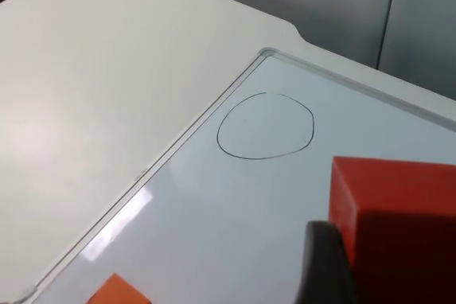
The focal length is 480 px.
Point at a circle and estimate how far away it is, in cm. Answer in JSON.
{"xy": [267, 126], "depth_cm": 67.1}
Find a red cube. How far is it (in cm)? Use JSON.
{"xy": [422, 200], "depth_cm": 9.9}
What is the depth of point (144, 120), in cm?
69.4
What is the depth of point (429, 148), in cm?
64.1
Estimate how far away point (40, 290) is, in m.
0.531
